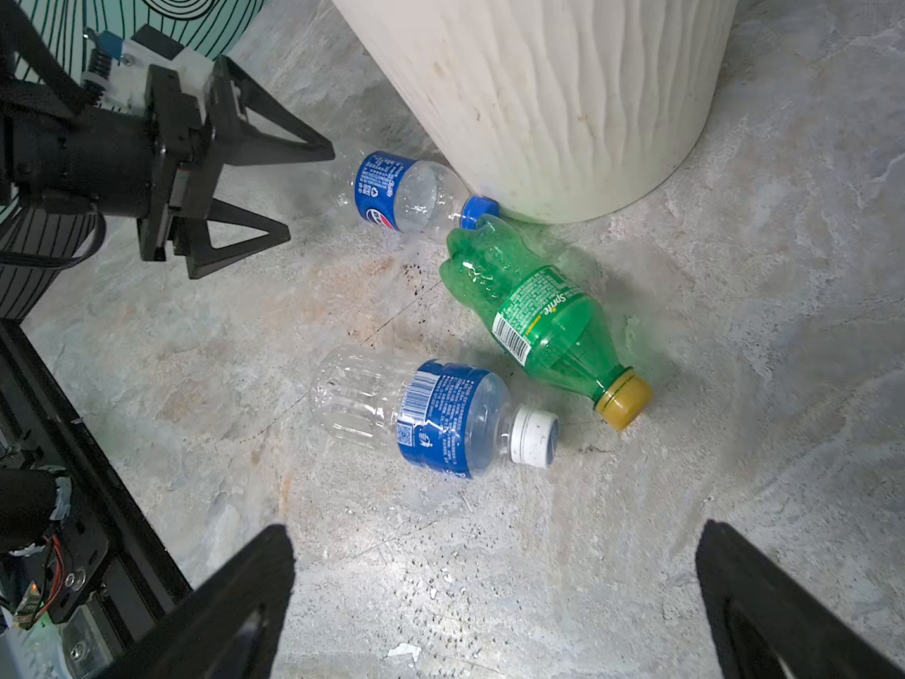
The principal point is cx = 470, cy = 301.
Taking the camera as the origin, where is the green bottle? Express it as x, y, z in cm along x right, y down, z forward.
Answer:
(2.8, 0.7, 24.7)
